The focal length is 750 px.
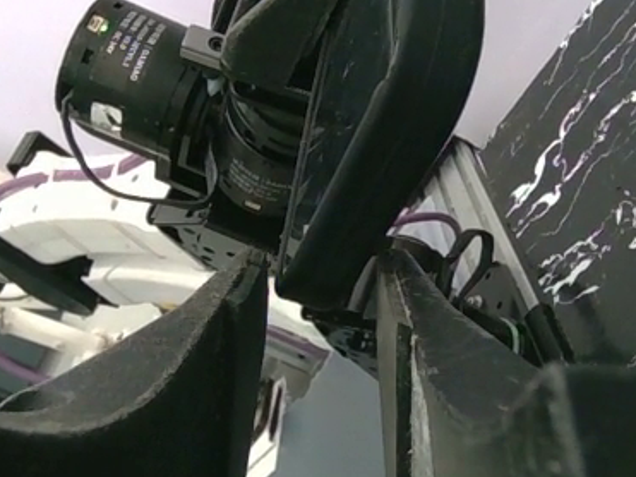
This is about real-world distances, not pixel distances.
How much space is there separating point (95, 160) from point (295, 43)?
30.8 centimetres

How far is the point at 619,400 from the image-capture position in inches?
1.32

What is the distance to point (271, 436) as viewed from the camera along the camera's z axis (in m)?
0.855

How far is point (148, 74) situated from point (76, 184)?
7.49 inches

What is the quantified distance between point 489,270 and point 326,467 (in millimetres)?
260

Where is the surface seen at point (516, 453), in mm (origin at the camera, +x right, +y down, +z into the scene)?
(12, 12, 43)

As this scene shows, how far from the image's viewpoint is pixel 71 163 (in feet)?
1.607

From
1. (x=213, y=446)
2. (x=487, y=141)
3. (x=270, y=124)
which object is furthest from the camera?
(x=487, y=141)

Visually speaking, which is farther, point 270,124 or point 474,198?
point 474,198

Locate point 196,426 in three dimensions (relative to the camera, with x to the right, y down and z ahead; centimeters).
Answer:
(-1.5, 2.2, 9.2)

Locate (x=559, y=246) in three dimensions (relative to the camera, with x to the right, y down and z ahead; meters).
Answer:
(0.175, 0.005, 0.531)

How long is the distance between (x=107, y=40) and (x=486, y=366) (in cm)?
25.4

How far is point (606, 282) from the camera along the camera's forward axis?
467 millimetres

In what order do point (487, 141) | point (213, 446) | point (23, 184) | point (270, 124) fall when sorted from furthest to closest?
point (487, 141) → point (23, 184) → point (270, 124) → point (213, 446)

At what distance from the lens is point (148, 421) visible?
0.072 m

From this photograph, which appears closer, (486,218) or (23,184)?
(23,184)

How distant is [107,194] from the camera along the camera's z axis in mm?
444

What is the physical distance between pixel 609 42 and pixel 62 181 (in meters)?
0.437

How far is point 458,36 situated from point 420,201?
27.73 inches

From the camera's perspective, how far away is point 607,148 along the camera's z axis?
0.530 meters

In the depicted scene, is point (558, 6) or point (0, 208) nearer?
point (0, 208)

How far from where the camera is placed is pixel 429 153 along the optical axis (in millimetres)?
102

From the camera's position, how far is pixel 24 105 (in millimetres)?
744
